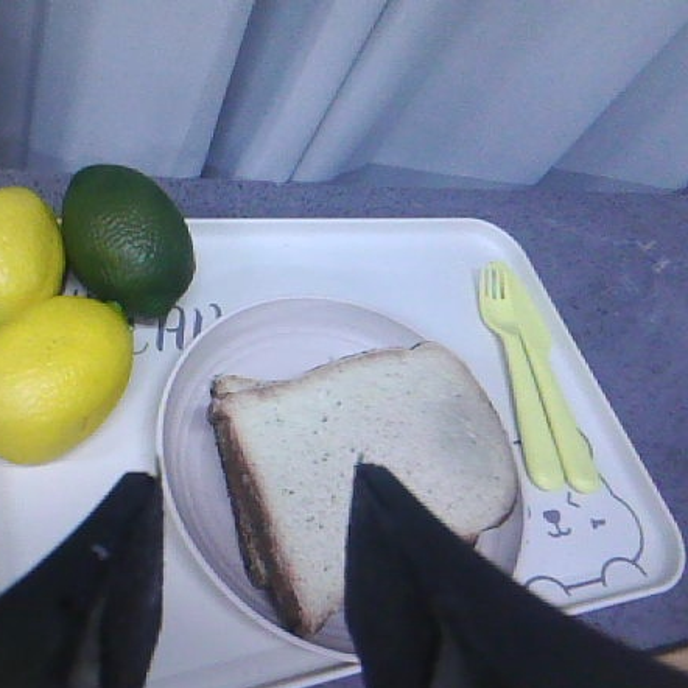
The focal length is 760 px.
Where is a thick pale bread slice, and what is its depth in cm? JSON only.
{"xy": [405, 411], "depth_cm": 37.0}
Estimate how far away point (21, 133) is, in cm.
44.5
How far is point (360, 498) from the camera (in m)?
0.109
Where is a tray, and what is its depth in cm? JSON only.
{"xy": [606, 548], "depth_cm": 44.0}
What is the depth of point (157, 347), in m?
0.420
